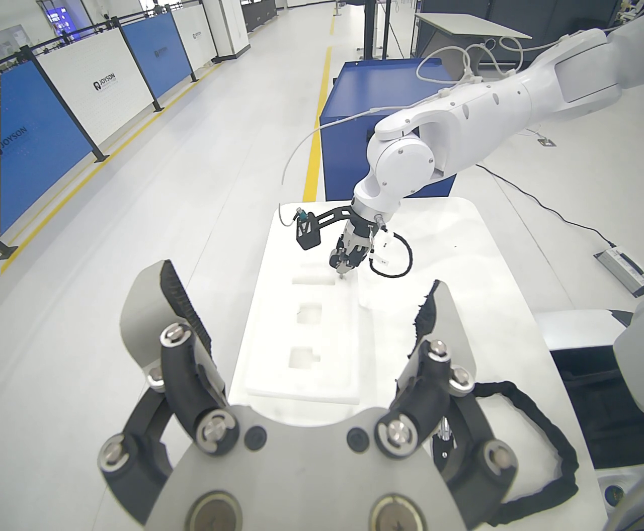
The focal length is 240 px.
In this image, the depth of the point at [559, 250] is roughly 1.26 meters.
Straight-line distance, the point at [66, 39] to the point at [518, 491]: 4.45 meters.
Weighing the point at [278, 99] against the point at [235, 173] for camera distance, the nearer is the point at [235, 173].
A string stretched from the point at [559, 250] to the point at [387, 321] would measure 1.47 meters.
